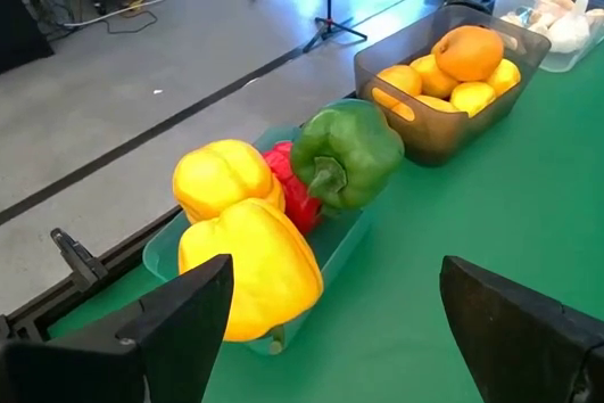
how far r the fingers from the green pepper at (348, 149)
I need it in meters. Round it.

Estimated at 0.15 m.

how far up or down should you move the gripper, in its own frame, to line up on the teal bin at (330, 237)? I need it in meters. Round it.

Move the gripper 0.09 m down.

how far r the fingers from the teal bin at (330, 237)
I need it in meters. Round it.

Estimated at 0.24 m.

